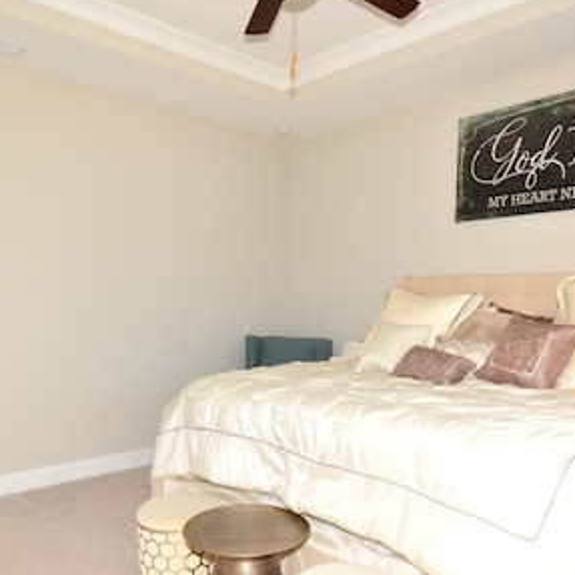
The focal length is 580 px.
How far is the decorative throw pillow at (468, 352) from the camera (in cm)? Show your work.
Opposite edges: (440, 339), (485, 363)
True span: about 27.1 cm
Apparent span = sqrt((485 - 440)^2 + (363 - 339)^2) = 51 px
Depth = focal length * true span / apparent span = 580 * 27.1 / 51 = 308.2 cm
